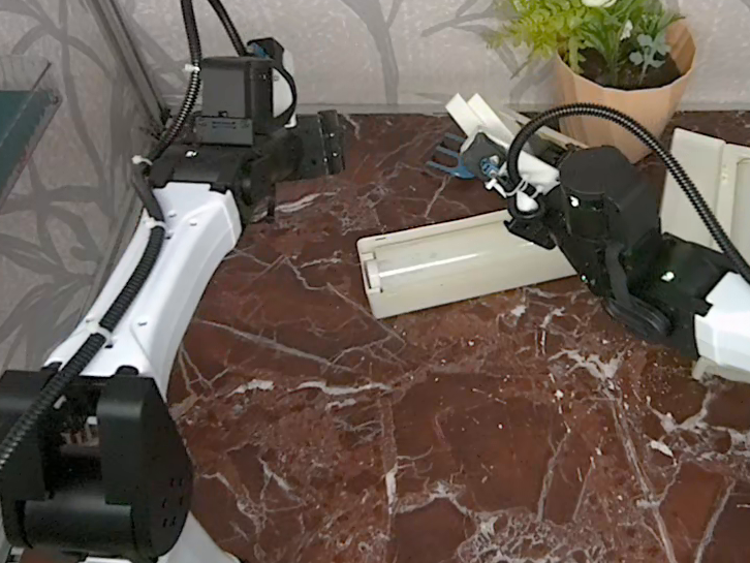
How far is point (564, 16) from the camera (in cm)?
93.7
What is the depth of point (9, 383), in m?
0.45
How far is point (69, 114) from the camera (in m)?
1.04
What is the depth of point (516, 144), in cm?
62.8
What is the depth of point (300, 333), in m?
0.98
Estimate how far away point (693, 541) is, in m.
0.82
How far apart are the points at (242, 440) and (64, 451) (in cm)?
42.3
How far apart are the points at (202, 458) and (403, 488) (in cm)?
23.8
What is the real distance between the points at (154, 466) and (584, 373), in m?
0.59
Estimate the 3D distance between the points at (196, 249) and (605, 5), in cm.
58.4
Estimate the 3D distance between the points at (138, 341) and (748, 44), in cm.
99.8
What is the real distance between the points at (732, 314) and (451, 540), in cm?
45.5
